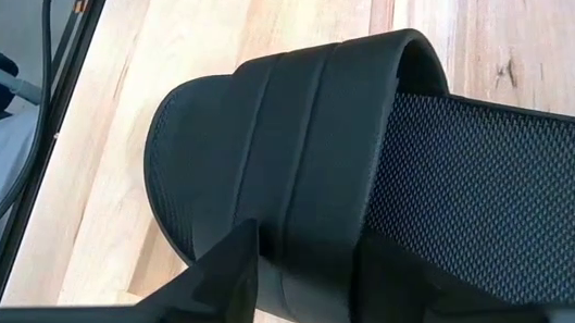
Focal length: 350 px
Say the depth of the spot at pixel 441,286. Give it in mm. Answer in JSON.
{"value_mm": 65}
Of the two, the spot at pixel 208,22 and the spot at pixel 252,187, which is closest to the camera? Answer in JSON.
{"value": "spot at pixel 252,187"}
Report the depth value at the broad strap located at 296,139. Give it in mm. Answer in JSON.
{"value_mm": 113}
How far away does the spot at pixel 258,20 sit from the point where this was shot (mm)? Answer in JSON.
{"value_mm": 214}
